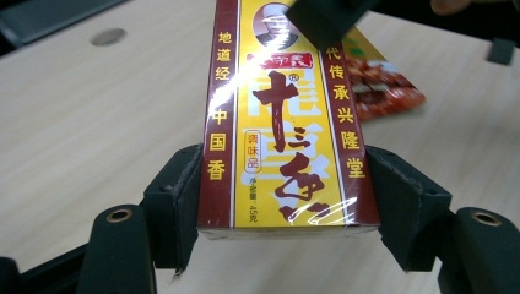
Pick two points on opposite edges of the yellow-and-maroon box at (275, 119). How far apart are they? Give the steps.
True size ≈ 5.1 cm
Opposite edges: (206, 119), (357, 119)
Size in pixels = 357 - 206 = 151 px
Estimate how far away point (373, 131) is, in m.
0.231
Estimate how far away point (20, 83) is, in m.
0.329
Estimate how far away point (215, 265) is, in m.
0.175
